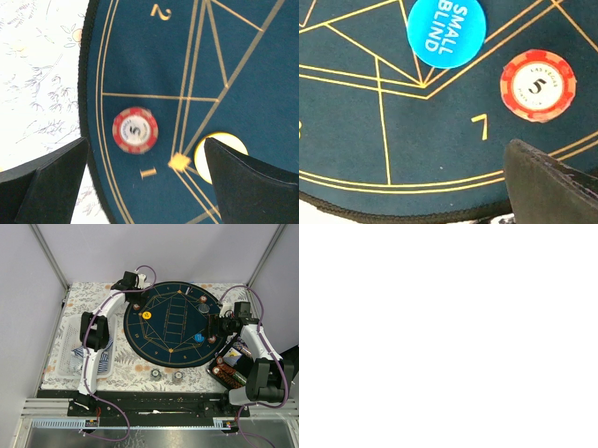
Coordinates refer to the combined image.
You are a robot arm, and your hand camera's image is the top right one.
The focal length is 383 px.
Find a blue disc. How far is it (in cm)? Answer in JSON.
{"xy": [446, 27], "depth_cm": 23.7}
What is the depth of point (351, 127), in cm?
28.0
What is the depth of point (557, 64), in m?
0.21
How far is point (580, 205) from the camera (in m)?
0.09
